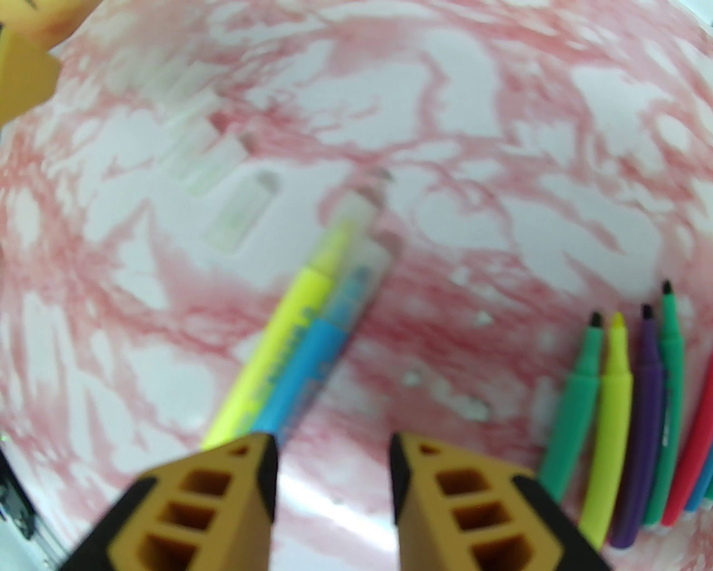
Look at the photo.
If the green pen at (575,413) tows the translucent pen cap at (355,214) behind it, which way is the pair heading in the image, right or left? right
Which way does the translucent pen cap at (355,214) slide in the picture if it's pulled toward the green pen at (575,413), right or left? right
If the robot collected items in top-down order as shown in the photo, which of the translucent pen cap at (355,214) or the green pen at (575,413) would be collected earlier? the translucent pen cap
